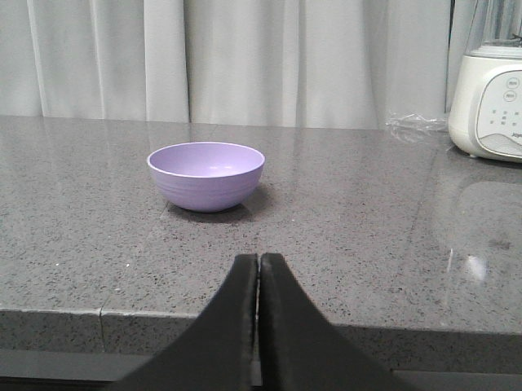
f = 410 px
Does the bowl at (x=234, y=164) lie on the left-hand or right-hand side of the gripper?
left
